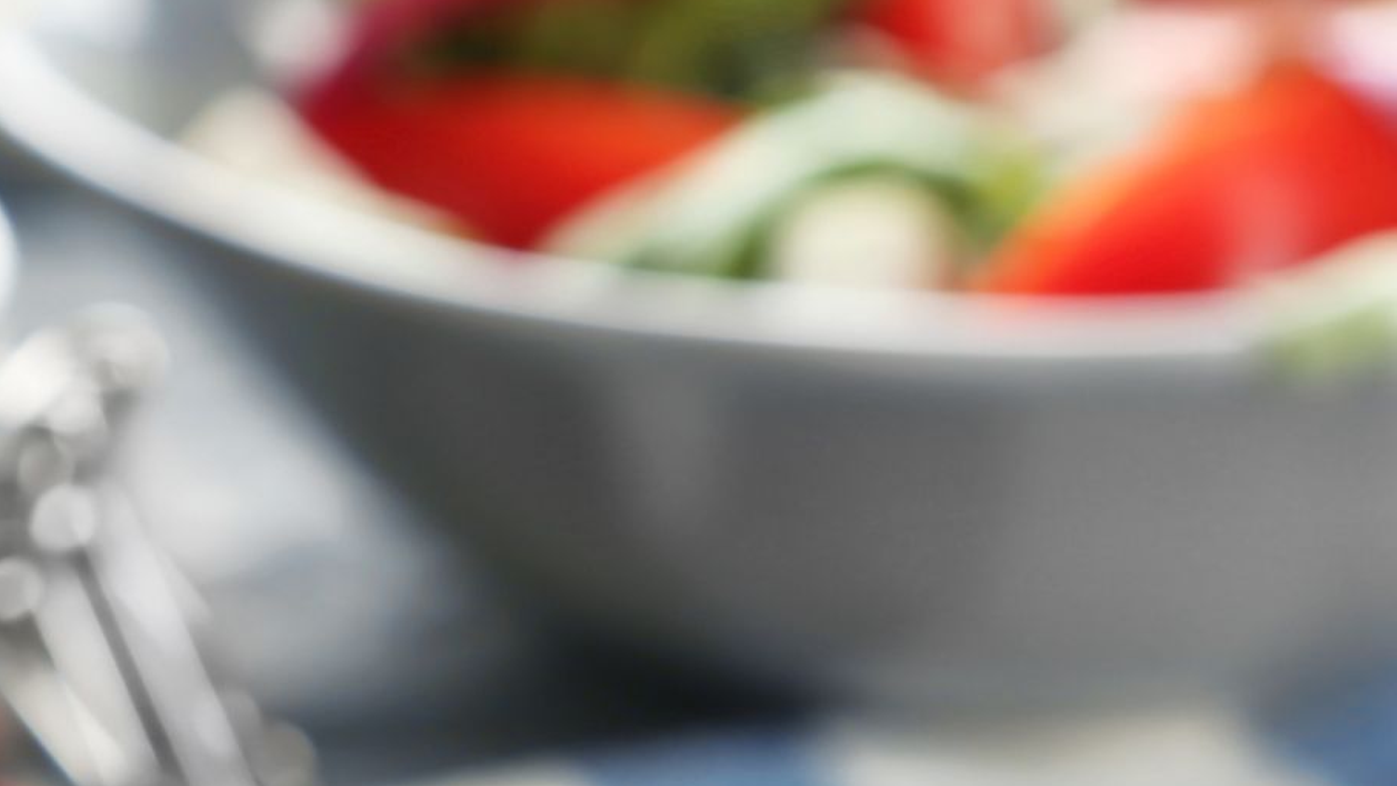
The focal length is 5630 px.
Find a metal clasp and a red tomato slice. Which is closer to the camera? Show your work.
Metal clasp: at (117, 624), depth ≈ 52.6 cm
Red tomato slice: at (505, 142), depth ≈ 63.9 cm
Comparison: 52.6 < 63.9
Answer: metal clasp
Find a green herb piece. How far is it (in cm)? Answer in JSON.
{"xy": [803, 164], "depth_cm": 60.4}
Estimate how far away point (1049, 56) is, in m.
0.675
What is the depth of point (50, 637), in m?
0.536
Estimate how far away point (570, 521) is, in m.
0.610
